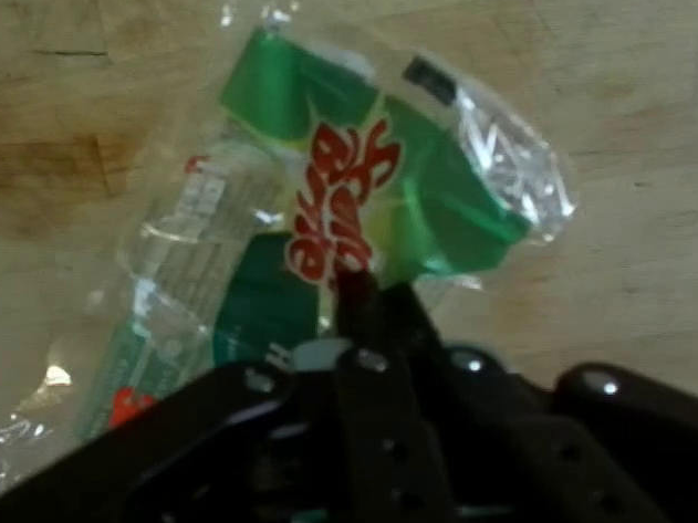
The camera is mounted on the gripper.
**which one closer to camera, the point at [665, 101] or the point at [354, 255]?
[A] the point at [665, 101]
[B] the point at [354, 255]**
B

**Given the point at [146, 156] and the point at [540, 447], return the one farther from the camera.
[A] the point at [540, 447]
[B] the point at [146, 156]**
B

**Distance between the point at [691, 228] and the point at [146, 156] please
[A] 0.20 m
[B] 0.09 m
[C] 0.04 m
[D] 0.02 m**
A

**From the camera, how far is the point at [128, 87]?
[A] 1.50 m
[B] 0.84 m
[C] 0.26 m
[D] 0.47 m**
C

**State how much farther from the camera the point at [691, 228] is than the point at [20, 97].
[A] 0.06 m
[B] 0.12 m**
A

